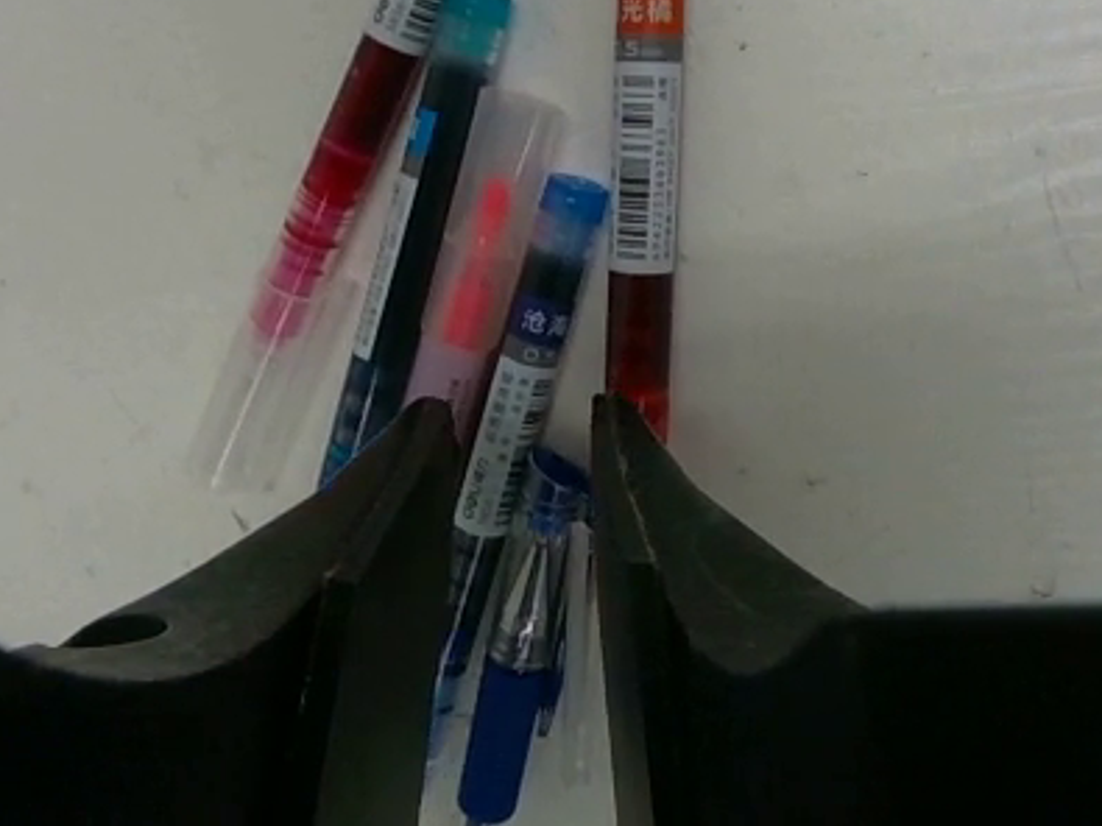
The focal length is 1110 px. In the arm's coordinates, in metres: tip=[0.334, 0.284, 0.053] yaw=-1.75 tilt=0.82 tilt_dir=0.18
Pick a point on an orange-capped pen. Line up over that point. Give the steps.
Orange-capped pen: pixel (643, 101)
Spot straight below the gripper: (573, 388)
Gap right in the picture ≈ 0.012 m
Gap up in the picture ≈ 0.043 m
Picture right, in the arm's axes = (cos(yaw), sin(yaw)) = (cos(-1.75), sin(-1.75)) = (-0.178, -0.984)
Picture up, in the arm's axes = (-sin(yaw), cos(yaw)) = (0.984, -0.178)
Move = gap right × picture right + gap up × picture up = 0.012 × (-0.178, -0.984) + 0.043 × (0.984, -0.178) = (0.040, -0.019) m
Target = tip + move = (0.334, 0.284) + (0.040, -0.019) = (0.374, 0.265) m
Distance to move = √(0.040² + (-0.019)²) = 0.044 m
Lined up already (within 0.02 m)? 0.044 ≥ 0.02, so no
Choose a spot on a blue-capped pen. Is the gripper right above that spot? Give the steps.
Blue-capped pen: pixel (551, 311)
Spot straight below the gripper: (573, 388)
Gap right in the picture ≈ -0.002 m
Gap up in the picture ≈ 0.012 m
Picture right, in the arm's axes = (cos(yaw), sin(yaw)) = (cos(-1.75), sin(-1.75)) = (-0.178, -0.984)
Picture up, in the arm's axes = (-sin(yaw), cos(yaw)) = (0.984, -0.178)
Move = gap right × picture right + gap up × picture up = -0.002 × (-0.178, -0.984) + 0.012 × (0.984, -0.178) = (0.012, 0.000) m
Target = tip + move = (0.334, 0.284) + (0.012, 0.000) = (0.346, 0.284) m
Distance to move = √(0.012² + 0.000²) = 0.012 m
Lined up (within 0.02 m)? 0.012 < 0.02, so yes
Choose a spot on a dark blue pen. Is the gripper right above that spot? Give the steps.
Dark blue pen: pixel (509, 729)
Spot straight below the gripper: (573, 388)
Gap right in the picture ≈ -0.012 m
Gap up in the picture ≈ -0.057 m
Picture right, in the arm's axes = (cos(yaw), sin(yaw)) = (cos(-1.75), sin(-1.75)) = (-0.178, -0.984)
Picture up, in the arm's axes = (-sin(yaw), cos(yaw)) = (0.984, -0.178)
Move = gap right × picture right + gap up × picture up = -0.012 × (-0.178, -0.984) + (-0.057) × (0.984, -0.178) = (-0.054, 0.022) m
Target = tip + move = (0.334, 0.284) + (-0.054, 0.022) = (0.280, 0.306) m
Distance to move = √((-0.054)² + 0.022²) = 0.058 m
Lined up (within 0.02 m)? 0.058 ≥ 0.02, so no
